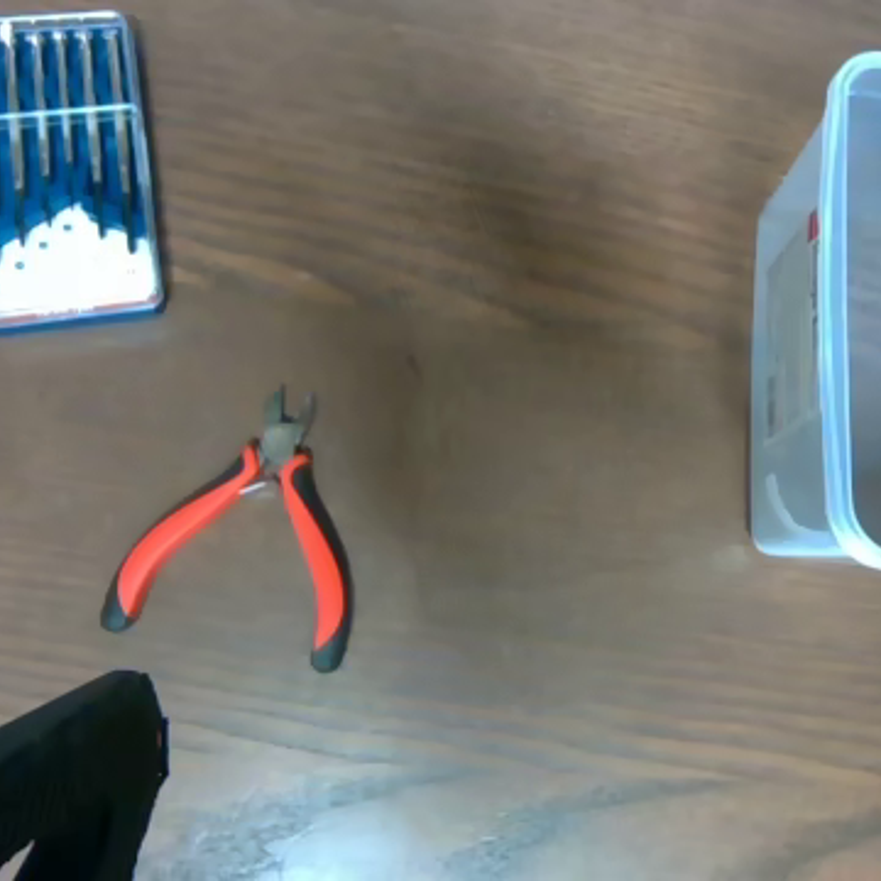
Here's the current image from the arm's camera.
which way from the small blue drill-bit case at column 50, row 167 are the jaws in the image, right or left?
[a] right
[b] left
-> [a]
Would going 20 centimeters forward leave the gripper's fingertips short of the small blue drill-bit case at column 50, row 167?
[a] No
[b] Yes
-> [b]
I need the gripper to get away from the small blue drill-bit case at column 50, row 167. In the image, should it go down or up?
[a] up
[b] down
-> [b]
